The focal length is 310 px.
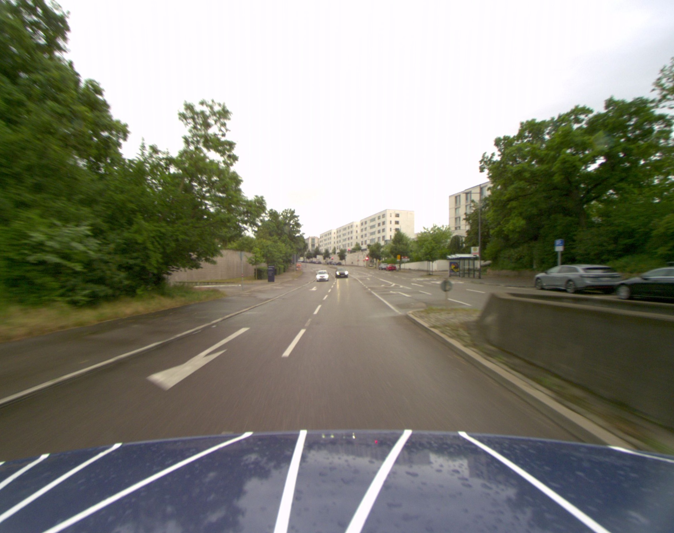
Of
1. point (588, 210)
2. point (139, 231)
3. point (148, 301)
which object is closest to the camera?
point (139, 231)

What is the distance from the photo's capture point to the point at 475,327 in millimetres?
8149

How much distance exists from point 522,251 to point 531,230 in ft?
8.77

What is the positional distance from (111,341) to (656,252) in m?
29.0

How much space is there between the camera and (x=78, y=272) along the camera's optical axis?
8988mm

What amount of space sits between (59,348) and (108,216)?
6.48 meters

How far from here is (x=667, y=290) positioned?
1278cm

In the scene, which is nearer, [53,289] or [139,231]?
[53,289]

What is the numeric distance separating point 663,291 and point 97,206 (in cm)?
2138

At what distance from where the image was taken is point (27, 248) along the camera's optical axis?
7.66 metres

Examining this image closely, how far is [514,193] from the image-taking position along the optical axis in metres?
31.7

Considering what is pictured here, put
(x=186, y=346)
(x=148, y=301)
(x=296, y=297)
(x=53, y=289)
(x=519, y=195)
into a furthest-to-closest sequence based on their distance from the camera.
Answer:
(x=519, y=195), (x=296, y=297), (x=148, y=301), (x=53, y=289), (x=186, y=346)

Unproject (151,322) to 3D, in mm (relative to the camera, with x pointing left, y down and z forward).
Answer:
(6370, 1917, 9868)

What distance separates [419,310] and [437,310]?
2.45ft

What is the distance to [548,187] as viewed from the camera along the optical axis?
31399 mm

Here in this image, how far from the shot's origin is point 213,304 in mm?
15427

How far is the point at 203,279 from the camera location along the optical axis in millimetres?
40409

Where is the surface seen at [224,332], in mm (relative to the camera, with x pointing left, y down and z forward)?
(3410, 1985, 8875)

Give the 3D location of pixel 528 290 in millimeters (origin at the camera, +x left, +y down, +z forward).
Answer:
(-12158, 1600, 21529)

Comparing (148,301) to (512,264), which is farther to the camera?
(512,264)

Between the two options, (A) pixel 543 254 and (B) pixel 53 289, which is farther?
(A) pixel 543 254

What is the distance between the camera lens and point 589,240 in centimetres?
2659

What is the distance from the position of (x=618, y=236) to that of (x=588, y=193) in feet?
19.1
